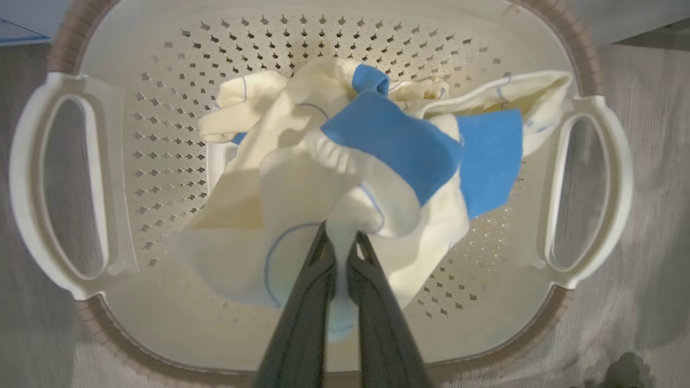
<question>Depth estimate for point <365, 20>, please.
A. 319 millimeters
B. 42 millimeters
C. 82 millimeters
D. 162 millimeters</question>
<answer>D.</answer>
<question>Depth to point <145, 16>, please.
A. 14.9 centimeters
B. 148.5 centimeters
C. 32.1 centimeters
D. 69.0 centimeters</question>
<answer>A.</answer>
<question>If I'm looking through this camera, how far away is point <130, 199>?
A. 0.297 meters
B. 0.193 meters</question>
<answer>B.</answer>
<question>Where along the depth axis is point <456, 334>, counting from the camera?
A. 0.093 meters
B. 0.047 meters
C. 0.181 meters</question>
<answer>C.</answer>
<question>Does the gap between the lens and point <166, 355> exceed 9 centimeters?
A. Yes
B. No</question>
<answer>A.</answer>
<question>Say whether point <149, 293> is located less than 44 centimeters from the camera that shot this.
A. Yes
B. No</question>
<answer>A.</answer>
